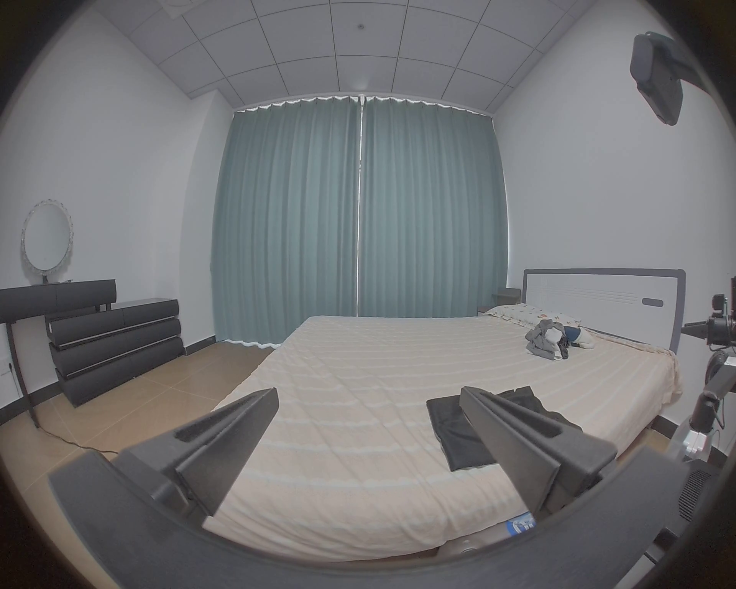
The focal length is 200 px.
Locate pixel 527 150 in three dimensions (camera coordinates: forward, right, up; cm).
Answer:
(138.0, 161.6, 145.4)

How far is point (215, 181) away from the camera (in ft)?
5.59

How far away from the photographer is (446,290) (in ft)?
6.44

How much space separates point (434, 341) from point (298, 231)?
5.238 feet

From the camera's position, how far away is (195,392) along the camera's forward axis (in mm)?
952

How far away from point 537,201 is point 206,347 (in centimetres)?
363.4

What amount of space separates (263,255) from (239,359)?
102.9 centimetres

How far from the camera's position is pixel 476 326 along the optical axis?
132.4 cm

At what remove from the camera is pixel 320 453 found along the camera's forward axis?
0.30m

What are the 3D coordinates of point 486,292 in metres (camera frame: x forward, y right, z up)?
(2.006, 1.317, 0.027)

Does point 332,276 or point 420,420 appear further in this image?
point 332,276

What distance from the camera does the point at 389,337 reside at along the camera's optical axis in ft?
3.53

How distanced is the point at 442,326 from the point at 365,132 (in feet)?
6.85

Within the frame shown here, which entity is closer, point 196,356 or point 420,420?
point 420,420

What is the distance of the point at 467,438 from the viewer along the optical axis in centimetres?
32.3

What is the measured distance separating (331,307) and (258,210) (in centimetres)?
127.3

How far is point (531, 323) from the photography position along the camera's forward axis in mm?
1139

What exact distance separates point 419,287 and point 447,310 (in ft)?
1.26

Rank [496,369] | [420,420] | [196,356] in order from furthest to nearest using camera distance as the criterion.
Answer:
[196,356]
[496,369]
[420,420]

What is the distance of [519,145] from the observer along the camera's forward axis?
1464 mm

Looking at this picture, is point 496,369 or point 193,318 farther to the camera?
point 193,318

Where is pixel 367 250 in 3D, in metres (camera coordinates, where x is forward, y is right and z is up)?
(1.905, 0.006, 0.432)

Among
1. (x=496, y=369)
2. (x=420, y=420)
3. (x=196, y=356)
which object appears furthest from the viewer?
(x=196, y=356)
